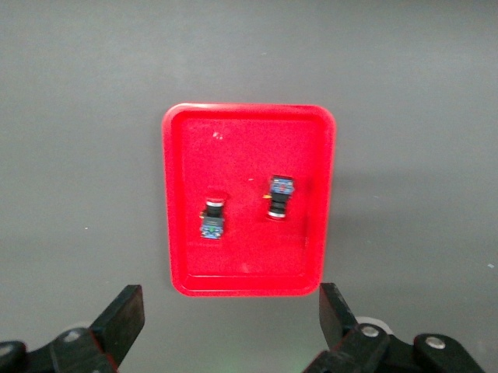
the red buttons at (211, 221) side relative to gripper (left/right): left
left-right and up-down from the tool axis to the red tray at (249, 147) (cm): right by 0.6, up by 10.3
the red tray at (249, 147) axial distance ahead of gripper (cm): 34.1
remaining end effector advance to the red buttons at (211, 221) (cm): 34.3
